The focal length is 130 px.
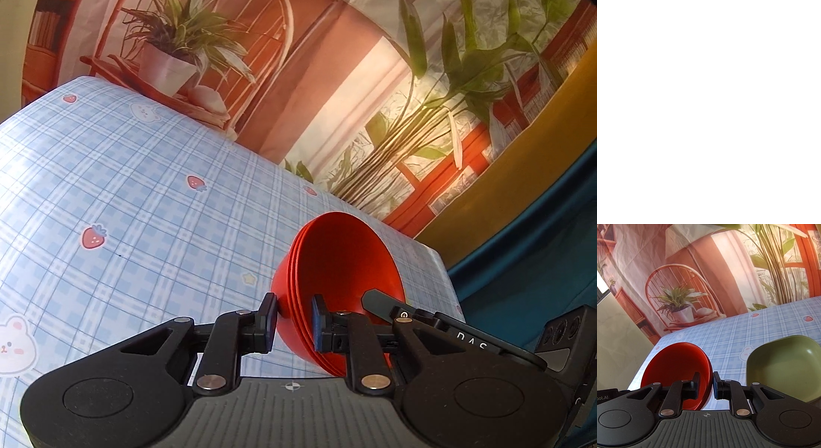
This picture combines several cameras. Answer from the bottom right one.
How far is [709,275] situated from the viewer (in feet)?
1.633

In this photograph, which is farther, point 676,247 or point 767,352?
point 676,247

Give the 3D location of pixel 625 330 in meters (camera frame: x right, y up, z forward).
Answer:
(-0.764, 0.063, 1.007)

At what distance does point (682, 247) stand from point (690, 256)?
0.052 meters

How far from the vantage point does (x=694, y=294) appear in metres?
0.586

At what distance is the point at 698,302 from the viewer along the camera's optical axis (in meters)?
0.613

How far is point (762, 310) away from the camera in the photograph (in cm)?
43.0

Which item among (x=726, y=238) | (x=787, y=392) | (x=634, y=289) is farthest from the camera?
(x=634, y=289)

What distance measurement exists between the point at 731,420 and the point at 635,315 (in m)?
1.024

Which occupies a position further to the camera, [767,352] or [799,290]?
[799,290]

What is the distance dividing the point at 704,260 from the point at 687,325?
393 millimetres

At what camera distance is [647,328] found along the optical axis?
36.55 inches

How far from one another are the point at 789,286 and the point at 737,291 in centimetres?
22.0

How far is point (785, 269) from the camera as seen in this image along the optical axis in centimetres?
36.2

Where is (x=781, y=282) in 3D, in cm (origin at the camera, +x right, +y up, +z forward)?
(27.5, 20.7, 40.6)

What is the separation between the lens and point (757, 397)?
2.80 inches

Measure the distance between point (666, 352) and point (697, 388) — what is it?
0.343ft

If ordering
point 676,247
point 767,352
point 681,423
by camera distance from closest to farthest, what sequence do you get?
point 681,423 → point 767,352 → point 676,247

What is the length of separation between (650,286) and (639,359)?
0.773 m

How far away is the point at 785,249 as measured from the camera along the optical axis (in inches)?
12.23

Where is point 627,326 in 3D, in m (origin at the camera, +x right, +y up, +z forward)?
(-0.744, 0.100, 1.023)

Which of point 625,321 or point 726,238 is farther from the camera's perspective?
point 625,321

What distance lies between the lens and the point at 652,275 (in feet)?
1.877
